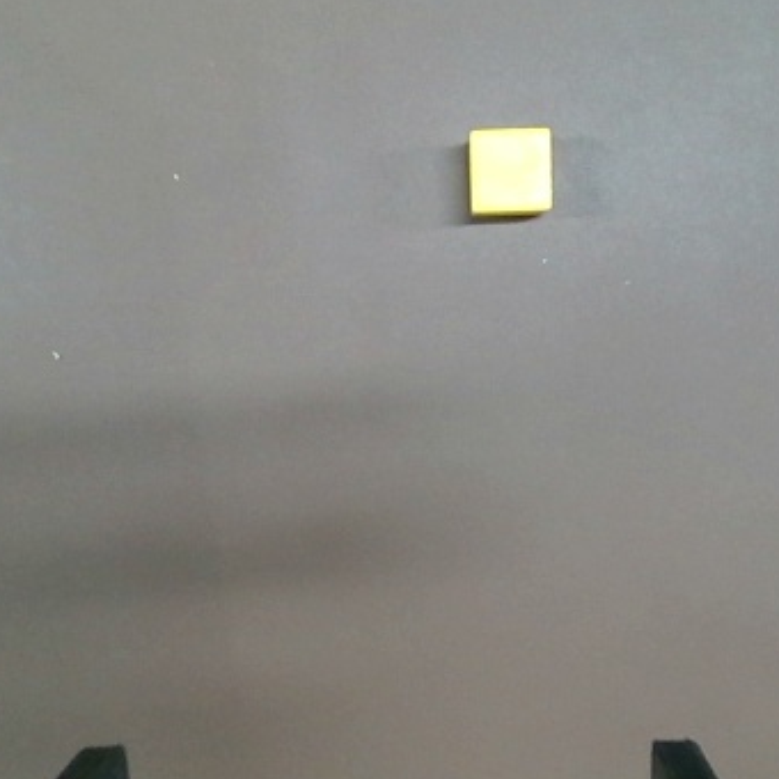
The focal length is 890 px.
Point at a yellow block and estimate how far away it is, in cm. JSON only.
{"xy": [507, 156], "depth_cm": 55.5}
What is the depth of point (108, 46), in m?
0.585
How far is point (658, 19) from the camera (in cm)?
57.6
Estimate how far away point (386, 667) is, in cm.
67.1
